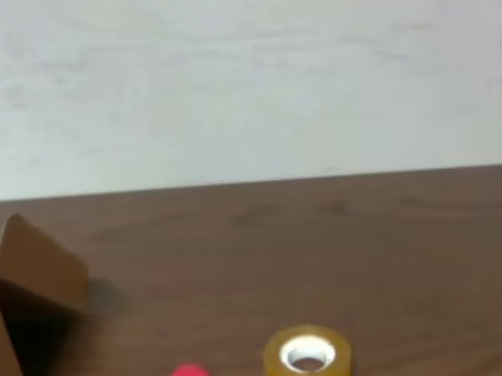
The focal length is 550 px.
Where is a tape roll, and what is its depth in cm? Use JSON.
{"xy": [307, 353], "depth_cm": 35.7}
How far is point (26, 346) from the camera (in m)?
0.398
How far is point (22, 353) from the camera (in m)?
0.392
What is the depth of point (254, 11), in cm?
52.6
